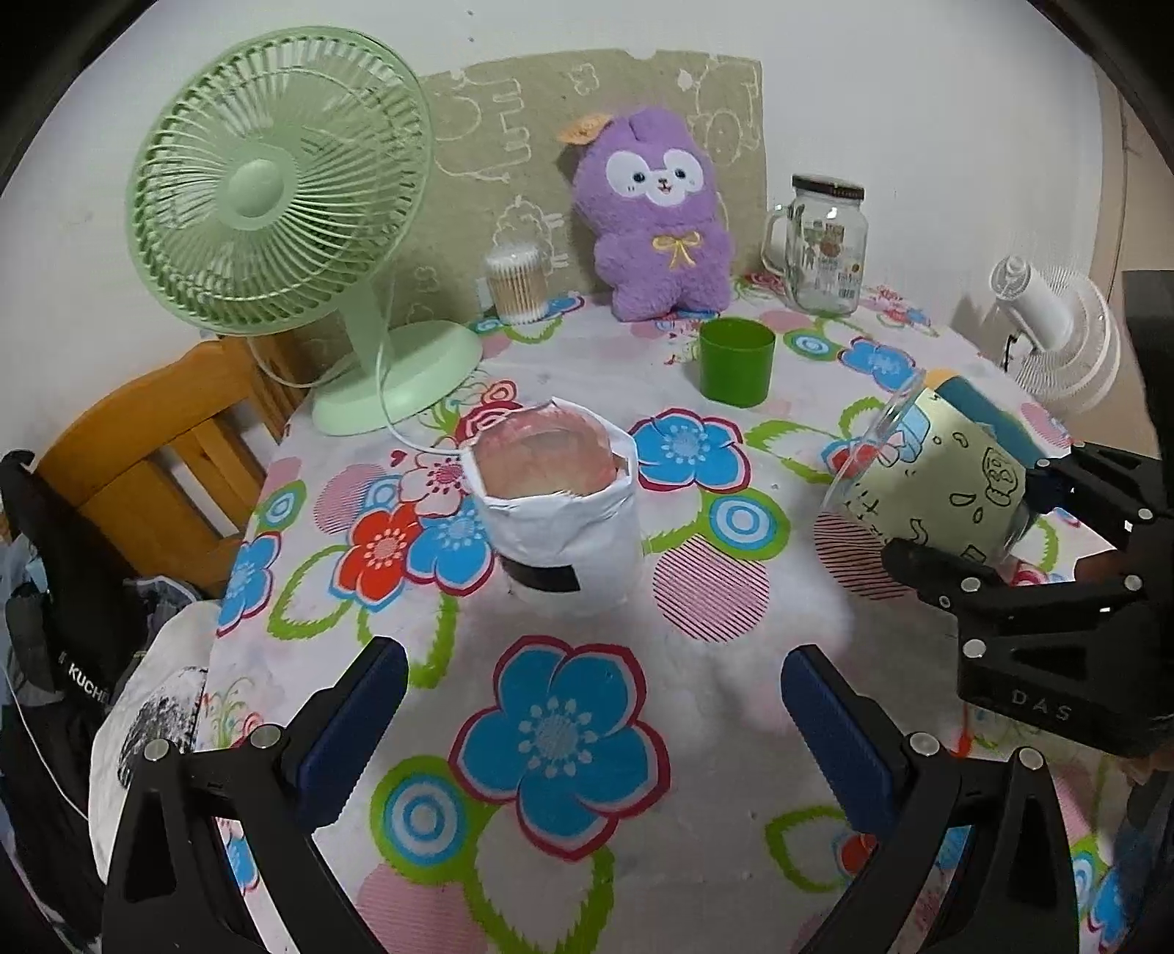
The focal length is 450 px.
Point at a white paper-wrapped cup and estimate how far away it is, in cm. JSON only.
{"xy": [569, 551], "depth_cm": 16.6}
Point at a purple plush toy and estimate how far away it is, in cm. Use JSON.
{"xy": [646, 190], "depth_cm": 32.1}
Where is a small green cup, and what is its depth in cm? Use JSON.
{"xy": [743, 356], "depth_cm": 26.0}
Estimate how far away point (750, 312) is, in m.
0.39
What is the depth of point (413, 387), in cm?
33.7
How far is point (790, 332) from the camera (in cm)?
35.8
